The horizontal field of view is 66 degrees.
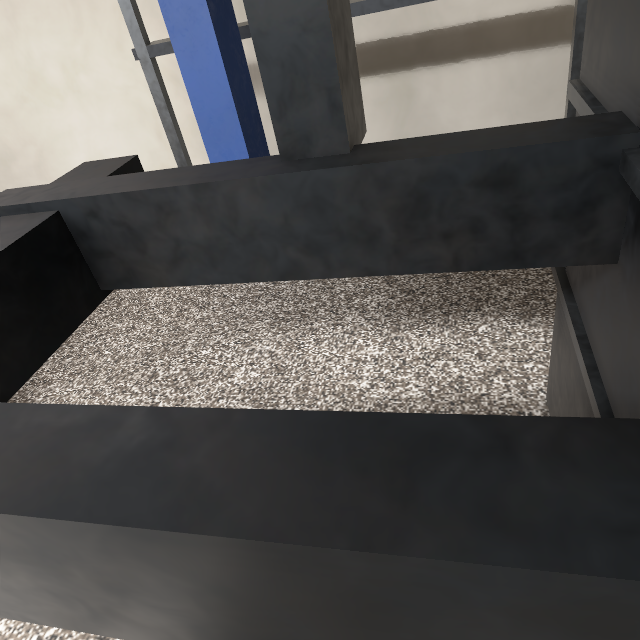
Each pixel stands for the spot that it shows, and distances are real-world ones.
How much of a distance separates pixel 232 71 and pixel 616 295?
5.468 feet

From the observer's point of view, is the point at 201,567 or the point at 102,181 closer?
the point at 201,567

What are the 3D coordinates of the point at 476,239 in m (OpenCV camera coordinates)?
(0.249, -0.128, 0.786)

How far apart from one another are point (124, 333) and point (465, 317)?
146.7 cm

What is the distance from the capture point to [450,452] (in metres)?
0.305

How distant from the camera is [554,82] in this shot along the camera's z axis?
2.707 meters

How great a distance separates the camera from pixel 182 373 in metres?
1.899

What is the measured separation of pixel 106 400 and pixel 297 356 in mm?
735

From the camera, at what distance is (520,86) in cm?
275.2

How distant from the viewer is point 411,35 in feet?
8.898

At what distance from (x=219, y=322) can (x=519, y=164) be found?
1.621 meters

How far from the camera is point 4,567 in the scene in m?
0.397

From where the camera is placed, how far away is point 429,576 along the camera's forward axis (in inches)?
10.47

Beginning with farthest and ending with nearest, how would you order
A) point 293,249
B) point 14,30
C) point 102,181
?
point 14,30 → point 102,181 → point 293,249

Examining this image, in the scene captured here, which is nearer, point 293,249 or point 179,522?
point 179,522

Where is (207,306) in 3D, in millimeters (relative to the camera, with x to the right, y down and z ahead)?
(-515, -62, 2266)

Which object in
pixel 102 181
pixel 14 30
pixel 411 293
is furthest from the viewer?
pixel 14 30

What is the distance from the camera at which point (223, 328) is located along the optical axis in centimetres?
209.5

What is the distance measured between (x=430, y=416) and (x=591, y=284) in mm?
743

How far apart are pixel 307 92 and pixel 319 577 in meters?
0.687

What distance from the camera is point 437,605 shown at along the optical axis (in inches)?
11.18

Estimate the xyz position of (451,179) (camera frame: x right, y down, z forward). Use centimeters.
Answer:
(19.6, -20.9, 73.6)

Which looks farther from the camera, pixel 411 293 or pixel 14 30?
pixel 14 30
